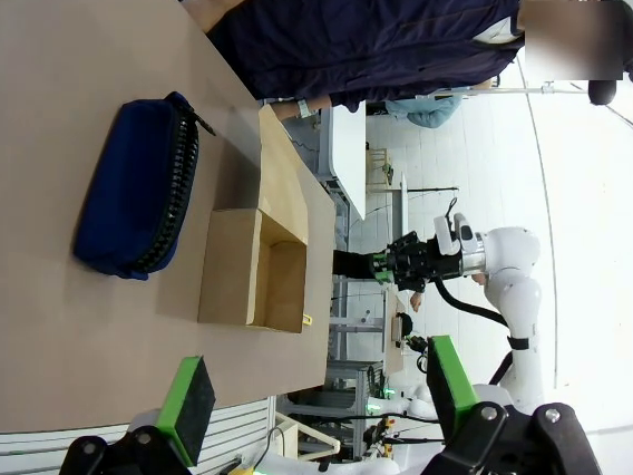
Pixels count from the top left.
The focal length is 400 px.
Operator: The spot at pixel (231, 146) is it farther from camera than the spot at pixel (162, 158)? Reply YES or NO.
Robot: YES
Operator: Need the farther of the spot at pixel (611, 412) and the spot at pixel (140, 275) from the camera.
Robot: the spot at pixel (611, 412)
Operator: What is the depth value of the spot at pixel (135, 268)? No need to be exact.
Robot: around 0.38 meters
